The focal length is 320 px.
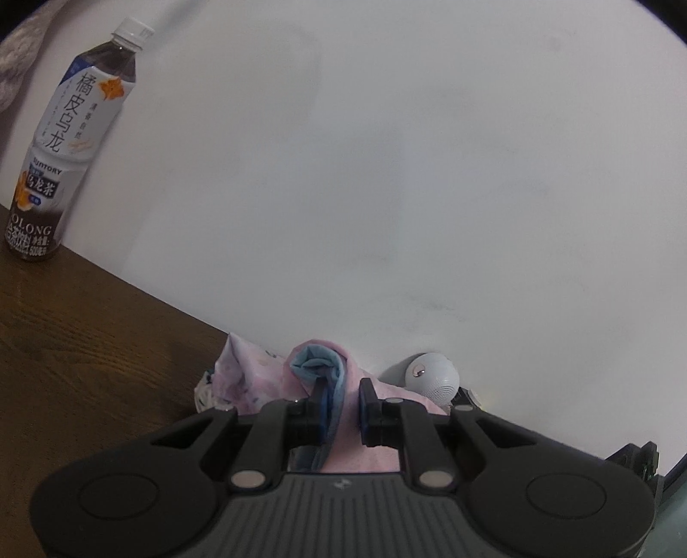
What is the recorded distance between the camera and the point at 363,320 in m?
0.412

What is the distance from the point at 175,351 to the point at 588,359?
989 millimetres

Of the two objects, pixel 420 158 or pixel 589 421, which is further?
pixel 589 421

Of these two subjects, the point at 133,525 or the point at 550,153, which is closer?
the point at 133,525

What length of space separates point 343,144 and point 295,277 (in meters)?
0.151

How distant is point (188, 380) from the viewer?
256 mm

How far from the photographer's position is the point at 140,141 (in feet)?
0.690

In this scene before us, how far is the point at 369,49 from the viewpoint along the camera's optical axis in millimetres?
217

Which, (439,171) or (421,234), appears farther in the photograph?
(421,234)

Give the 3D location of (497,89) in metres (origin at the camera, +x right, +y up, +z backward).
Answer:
(0.172, 0.247, -0.263)

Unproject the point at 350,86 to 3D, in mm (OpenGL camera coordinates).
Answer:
(6, 203, -238)

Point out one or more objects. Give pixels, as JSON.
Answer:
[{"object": "tea bottle", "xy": [69, 141]}]

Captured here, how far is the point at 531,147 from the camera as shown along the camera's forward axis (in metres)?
0.317

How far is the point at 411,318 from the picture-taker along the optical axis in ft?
1.428

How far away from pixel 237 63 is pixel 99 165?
0.153 meters

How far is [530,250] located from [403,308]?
8.80 inches

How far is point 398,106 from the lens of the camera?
259 millimetres

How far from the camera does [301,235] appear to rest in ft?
1.043
